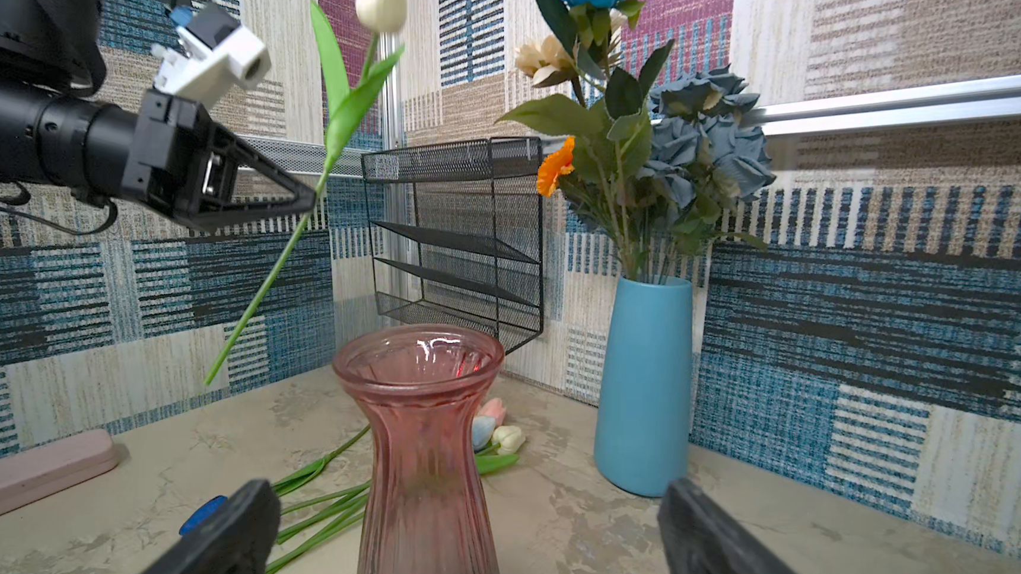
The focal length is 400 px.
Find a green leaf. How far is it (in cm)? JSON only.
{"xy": [552, 8], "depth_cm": 26.6}
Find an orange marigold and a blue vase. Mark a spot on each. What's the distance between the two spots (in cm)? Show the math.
Orange marigold: at (559, 163), depth: about 45.2 cm
Blue vase: at (646, 378), depth: about 41.0 cm
Difference in the image plane: about 23.2 cm
Depth difference = 45.2 - 41.0 = 4.2 cm
Straight-line distance = sqrt(difference in the image plane^2 + depth difference^2) = sqrt(23.2^2 + 4.2^2) = 23.6 cm
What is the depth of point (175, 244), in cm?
64.7
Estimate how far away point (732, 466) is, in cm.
48.3
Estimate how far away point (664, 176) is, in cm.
40.3
